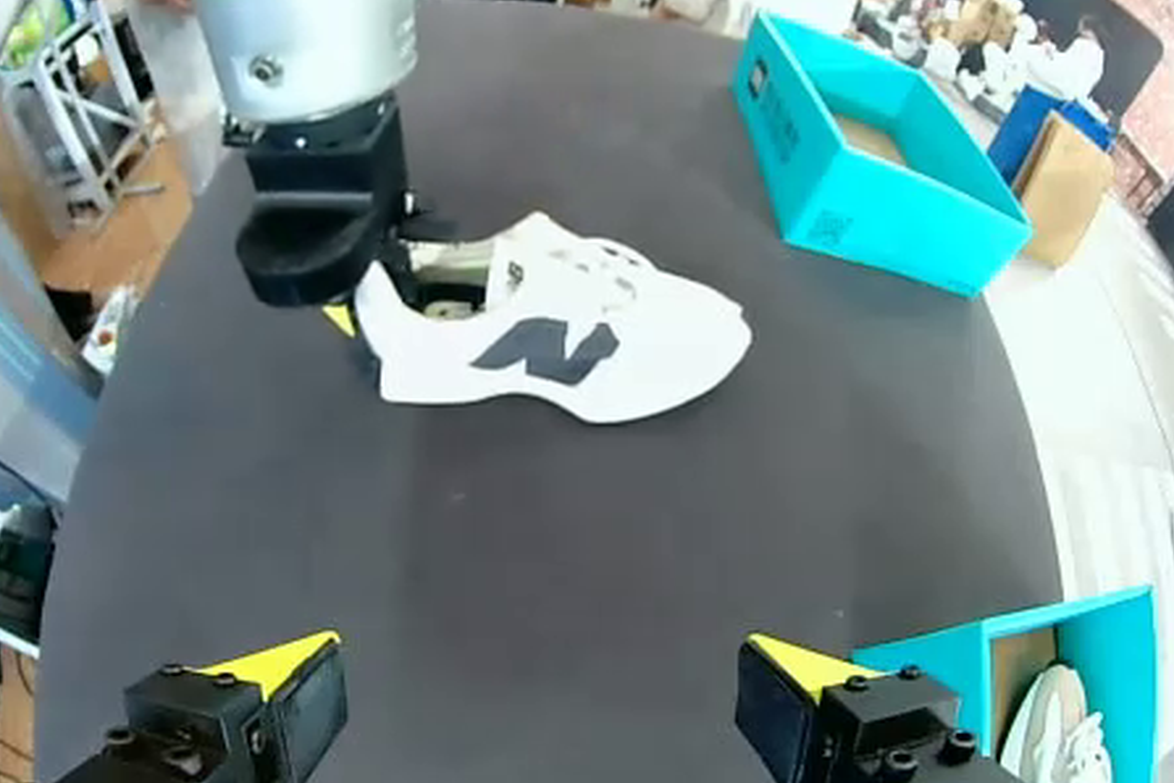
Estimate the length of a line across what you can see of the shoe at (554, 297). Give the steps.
Physical span ≈ 12.1 cm
Edges: (544, 399), (561, 229)
Apparent span = √((561 - 544)² + (399 - 229)²) = 171 px
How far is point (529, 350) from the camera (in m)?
0.36
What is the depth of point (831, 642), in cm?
35.7
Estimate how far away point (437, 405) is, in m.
0.41
